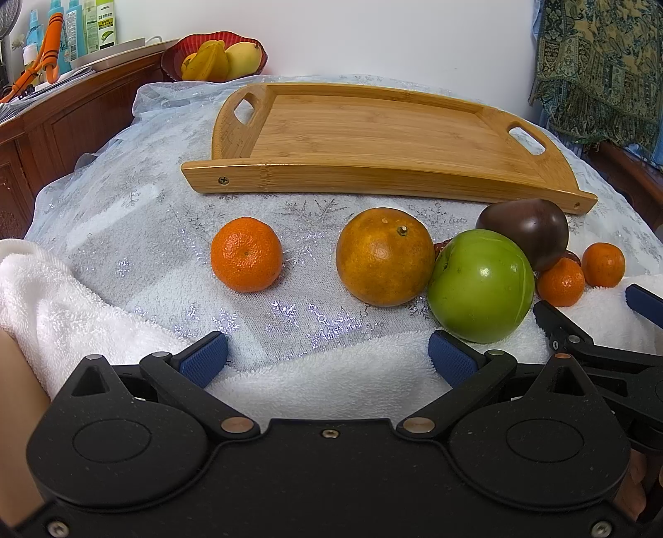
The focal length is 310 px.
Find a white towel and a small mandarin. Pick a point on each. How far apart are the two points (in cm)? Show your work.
White towel: pixel (75, 298), depth ≈ 13.8 cm
Small mandarin: pixel (245, 253), depth ≈ 15.7 cm
Gap in the image plane ≈ 11.2 cm
Depth gap = 15.7 - 13.8 = 1.9 cm
Distance = √(gap in the image plane² + depth gap²) = √(11.2² + 1.9²) = 11.4 cm
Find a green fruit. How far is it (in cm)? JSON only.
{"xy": [481, 287], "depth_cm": 13.0}
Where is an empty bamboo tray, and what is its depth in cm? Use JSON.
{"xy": [373, 137], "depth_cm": 29.4}
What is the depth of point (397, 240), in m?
0.15
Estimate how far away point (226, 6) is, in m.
0.52
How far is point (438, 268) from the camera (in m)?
0.15
